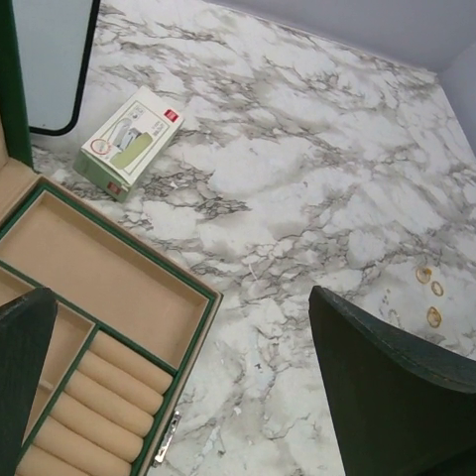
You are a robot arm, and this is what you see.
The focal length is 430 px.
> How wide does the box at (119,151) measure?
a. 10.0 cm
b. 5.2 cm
b. 5.2 cm
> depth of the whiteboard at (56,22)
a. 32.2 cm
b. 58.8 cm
a. 32.2 cm
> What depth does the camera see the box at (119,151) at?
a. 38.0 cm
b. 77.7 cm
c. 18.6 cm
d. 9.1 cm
a. 38.0 cm
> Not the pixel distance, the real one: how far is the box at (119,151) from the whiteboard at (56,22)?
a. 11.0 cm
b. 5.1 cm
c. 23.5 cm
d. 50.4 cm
a. 11.0 cm
